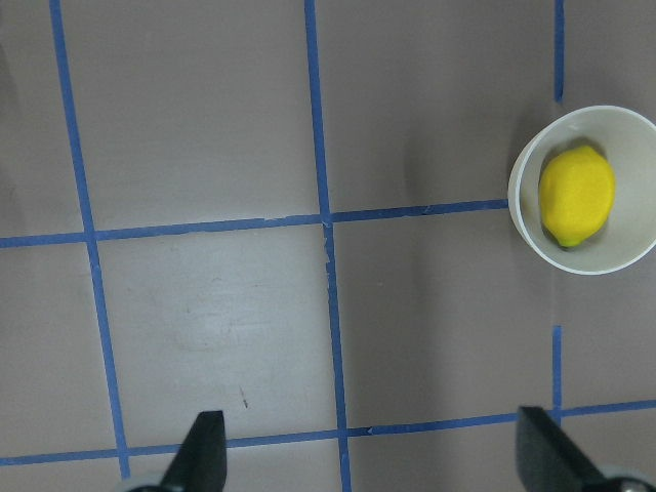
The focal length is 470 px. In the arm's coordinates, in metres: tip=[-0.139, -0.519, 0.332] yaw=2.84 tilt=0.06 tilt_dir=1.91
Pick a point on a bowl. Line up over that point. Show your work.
Bowl: at (533, 219)
Where the gripper would land: (332, 254)
Offset right in the image ≈ 0.210 m
Offset up in the image ≈ 0.034 m
Image right, in the arm's axes = (cos(yaw), sin(yaw)) = (cos(2.84), sin(2.84)) = (-0.955, 0.297)
Image up, in the arm's axes = (-sin(yaw), cos(yaw)) = (-0.297, -0.955)
Move = offset right × image right + offset up × image up = 0.210 × (-0.955, 0.297) + 0.034 × (-0.297, -0.955) = (-0.211, 0.030) m
New position = tip + move = (-0.139, -0.519) + (-0.211, 0.030) = (-0.350, -0.489) m
Length of the move = √((-0.211)² + 0.030²) = 0.213 m
Already lined up (within 0.02 m)? 0.213 ≥ 0.02, so no
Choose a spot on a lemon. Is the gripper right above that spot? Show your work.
Lemon: at (576, 196)
Where the gripper would land: (332, 254)
Offset right in the image ≈ 0.225 m
Offset up in the image ≈ 0.061 m
Image right, in the arm's axes = (cos(yaw), sin(yaw)) = (cos(2.84), sin(2.84)) = (-0.955, 0.297)
Image up, in the arm's axes = (-sin(yaw), cos(yaw)) = (-0.297, -0.955)
Move = offset right × image right + offset up × image up = 0.225 × (-0.955, 0.297) + 0.061 × (-0.297, -0.955) = (-0.233, 0.009) m
New position = tip + move = (-0.139, -0.519) + (-0.233, 0.009) = (-0.372, -0.510) m
Length of the move = √((-0.233)² + 0.009²) = 0.233 m
Lined up (within 0.02 m)? 0.233 ≥ 0.02, so no
